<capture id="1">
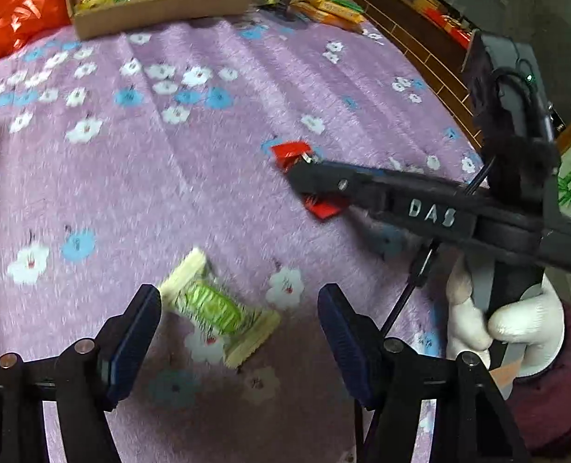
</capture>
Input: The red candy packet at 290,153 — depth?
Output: roughly 18.8 cm
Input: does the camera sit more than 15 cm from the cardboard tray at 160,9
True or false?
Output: true
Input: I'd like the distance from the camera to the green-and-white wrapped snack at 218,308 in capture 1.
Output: roughly 13.1 cm
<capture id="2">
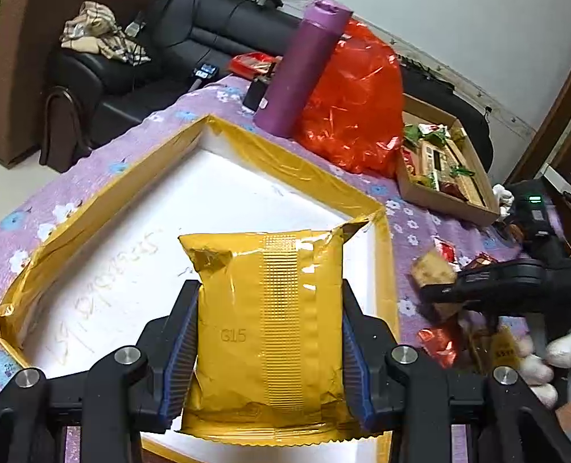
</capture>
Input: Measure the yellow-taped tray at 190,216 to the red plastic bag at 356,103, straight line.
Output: roughly 32.8 cm
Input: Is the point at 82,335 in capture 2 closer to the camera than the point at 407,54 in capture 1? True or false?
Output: true
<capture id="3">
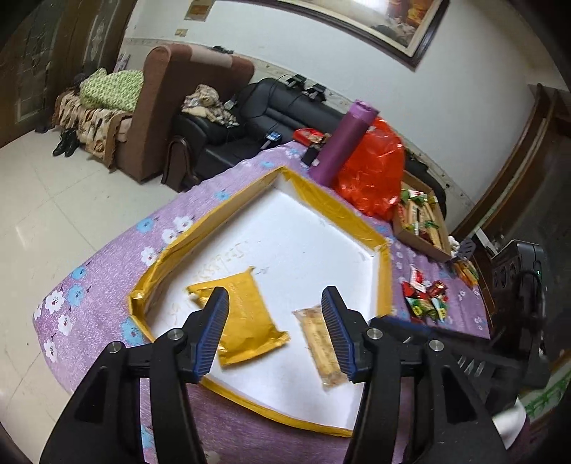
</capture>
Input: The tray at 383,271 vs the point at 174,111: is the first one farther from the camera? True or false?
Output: false
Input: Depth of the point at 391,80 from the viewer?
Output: roughly 123.2 cm
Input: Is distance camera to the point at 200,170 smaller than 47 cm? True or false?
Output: false
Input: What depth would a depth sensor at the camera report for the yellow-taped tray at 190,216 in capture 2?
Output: roughly 29.7 cm
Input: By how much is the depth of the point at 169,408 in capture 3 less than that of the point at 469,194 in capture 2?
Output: 52.4 cm
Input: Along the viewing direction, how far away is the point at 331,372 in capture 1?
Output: roughly 14.7 cm
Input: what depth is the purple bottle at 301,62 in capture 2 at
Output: roughly 45.0 cm
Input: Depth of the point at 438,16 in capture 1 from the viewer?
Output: roughly 66.0 cm
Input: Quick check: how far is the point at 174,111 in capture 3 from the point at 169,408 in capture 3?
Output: roughly 140.5 cm
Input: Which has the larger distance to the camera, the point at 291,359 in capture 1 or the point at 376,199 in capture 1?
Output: the point at 291,359 in capture 1
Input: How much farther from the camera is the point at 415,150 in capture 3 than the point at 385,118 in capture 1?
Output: 117.4 cm
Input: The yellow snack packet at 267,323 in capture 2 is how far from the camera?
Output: roughly 9.9 cm
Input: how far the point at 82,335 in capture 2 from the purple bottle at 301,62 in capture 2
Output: roughly 43.0 cm
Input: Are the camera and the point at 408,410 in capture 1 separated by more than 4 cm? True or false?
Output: true
